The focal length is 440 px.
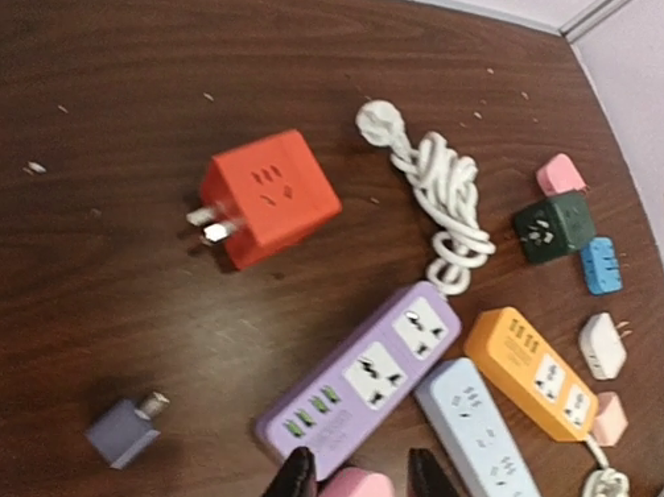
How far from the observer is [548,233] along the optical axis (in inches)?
14.97

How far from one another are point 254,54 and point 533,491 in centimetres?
43.6

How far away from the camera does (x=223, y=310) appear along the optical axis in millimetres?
282

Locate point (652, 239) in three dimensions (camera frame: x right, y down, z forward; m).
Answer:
(0.489, -0.011, 0.556)

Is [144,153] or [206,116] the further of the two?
[206,116]

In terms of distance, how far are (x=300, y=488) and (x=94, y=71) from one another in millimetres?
325

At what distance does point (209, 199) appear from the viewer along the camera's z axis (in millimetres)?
275

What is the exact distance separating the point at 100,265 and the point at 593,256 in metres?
0.480

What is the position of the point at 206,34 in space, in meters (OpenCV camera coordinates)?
(-0.107, -0.178, 0.334)

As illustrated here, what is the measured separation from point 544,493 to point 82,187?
46.2 centimetres

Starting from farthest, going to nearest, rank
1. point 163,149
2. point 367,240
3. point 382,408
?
point 367,240
point 163,149
point 382,408

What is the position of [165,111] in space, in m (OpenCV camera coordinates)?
(-0.124, -0.100, 0.302)

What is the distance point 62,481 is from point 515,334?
34.4cm

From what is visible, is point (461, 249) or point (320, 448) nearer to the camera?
point (320, 448)

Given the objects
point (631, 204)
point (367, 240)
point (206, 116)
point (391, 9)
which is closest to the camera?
point (206, 116)

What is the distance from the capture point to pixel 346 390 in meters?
0.268

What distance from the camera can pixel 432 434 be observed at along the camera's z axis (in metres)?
0.316

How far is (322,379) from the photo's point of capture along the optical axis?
0.868 feet

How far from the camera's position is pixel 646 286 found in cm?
51.2

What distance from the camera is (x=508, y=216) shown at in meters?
0.419

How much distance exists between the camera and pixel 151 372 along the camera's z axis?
0.825 feet

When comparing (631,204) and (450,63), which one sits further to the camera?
(631,204)

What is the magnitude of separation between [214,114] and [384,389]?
0.233 metres
